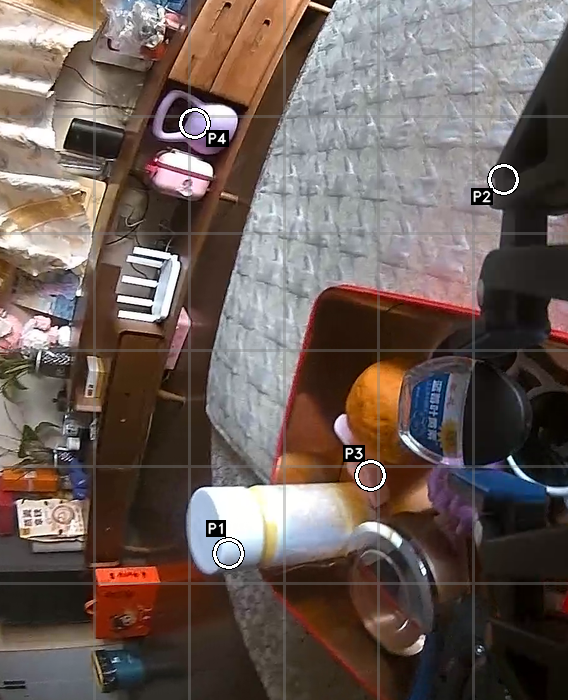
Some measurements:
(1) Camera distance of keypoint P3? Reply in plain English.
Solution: Roughly 239 mm.
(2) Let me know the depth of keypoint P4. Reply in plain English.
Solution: The camera is 1363 mm from keypoint P4.
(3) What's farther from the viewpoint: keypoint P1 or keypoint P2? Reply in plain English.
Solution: Keypoint P1 lies farther out.
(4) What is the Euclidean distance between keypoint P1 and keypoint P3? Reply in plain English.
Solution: About 86 mm, straight-line.
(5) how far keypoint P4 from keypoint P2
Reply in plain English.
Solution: Roughly 1493 mm.
